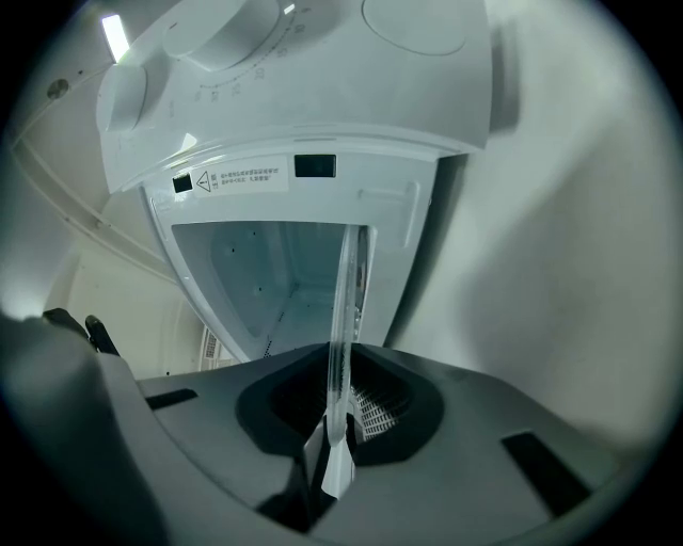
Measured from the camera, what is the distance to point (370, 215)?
89 mm

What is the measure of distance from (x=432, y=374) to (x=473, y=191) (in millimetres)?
96

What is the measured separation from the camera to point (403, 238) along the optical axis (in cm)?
9.6

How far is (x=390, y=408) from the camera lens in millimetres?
67

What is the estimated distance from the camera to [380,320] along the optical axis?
0.140 m

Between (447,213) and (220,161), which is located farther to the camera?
(447,213)

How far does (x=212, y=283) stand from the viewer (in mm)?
158

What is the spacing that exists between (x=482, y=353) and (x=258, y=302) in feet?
1.108

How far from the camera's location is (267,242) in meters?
0.324

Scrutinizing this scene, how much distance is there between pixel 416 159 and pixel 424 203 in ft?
0.080

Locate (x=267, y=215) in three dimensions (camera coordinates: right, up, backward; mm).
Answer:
(-48, 34, -92)

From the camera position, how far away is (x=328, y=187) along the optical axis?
81 millimetres

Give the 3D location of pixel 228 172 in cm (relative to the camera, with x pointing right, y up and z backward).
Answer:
(-6.9, 5.9, -7.6)

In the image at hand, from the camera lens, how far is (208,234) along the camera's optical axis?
147 mm

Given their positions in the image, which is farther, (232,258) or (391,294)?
(232,258)

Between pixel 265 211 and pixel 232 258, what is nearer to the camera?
pixel 265 211

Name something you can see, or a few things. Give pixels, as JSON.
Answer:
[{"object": "control panel", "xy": [288, 65]}]

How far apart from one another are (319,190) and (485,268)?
9.3 cm
